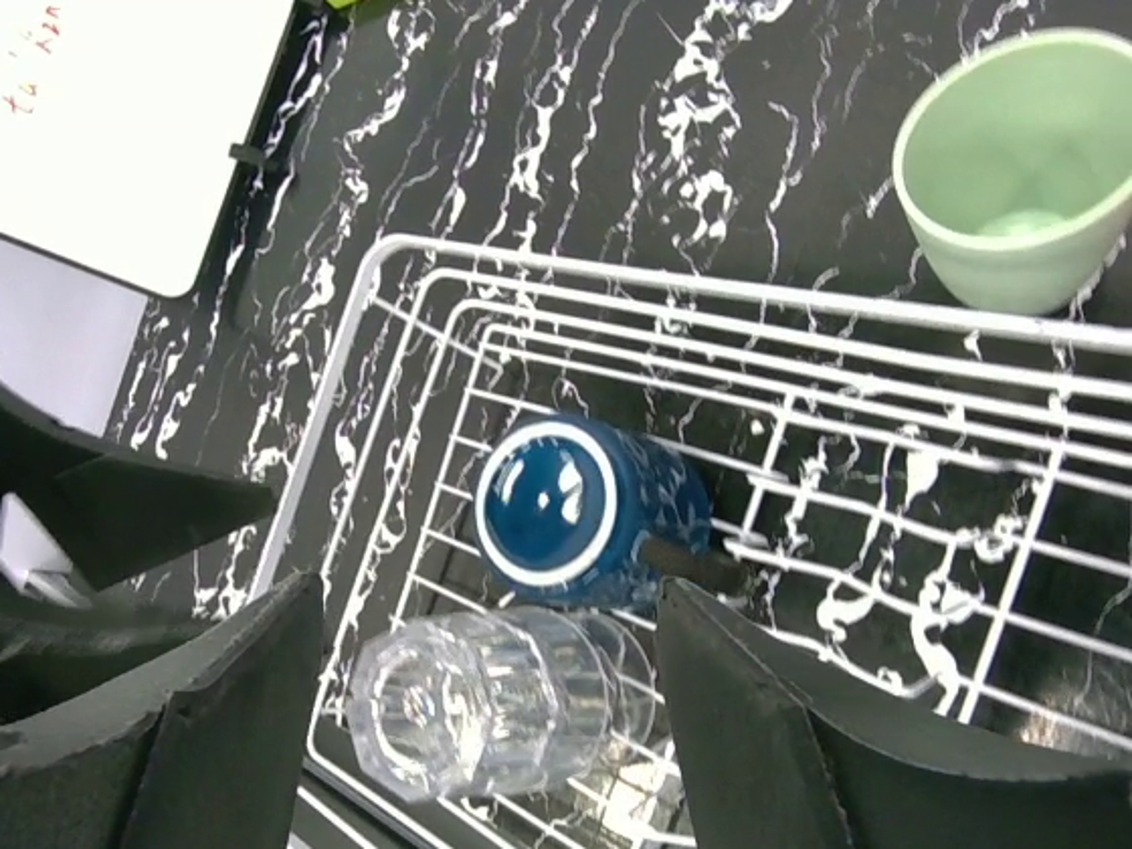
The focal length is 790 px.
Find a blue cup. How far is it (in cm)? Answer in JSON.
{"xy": [573, 490], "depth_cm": 33.4}
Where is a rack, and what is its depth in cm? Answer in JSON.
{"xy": [918, 465], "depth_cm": 36.2}
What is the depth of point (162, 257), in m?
0.658
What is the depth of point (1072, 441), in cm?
33.2
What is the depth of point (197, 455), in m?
0.664
